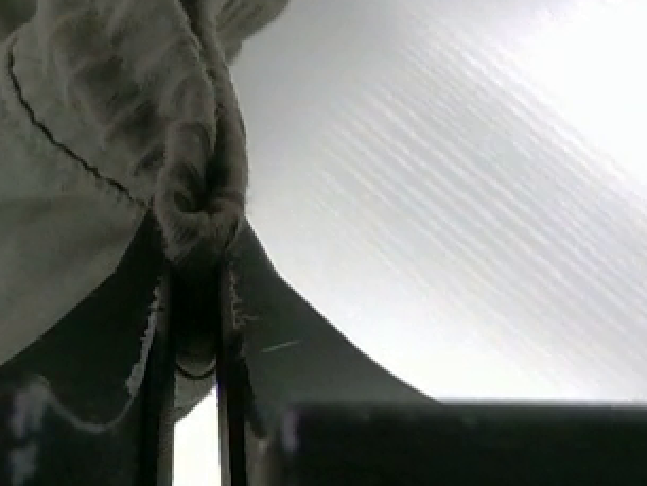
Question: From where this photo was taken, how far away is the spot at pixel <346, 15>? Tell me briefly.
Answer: 26.5 cm from the camera.

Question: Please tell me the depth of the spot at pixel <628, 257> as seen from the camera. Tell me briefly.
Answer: Close to 27.4 cm.

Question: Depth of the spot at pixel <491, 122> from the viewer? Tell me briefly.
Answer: Depth: 26.7 cm.

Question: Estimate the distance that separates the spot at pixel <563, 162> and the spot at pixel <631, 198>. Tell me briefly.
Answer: 2.3 cm or so.

